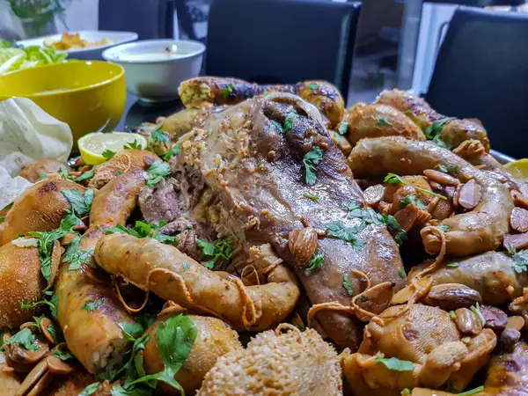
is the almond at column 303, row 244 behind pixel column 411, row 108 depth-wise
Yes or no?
No
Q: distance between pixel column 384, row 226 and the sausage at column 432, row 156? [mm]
86 mm
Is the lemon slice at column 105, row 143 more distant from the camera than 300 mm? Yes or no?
Yes
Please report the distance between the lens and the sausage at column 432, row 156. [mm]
576 mm
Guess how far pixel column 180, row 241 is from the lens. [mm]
536 mm
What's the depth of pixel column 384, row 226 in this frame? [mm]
526 mm
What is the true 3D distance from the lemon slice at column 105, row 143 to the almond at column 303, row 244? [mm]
303 mm
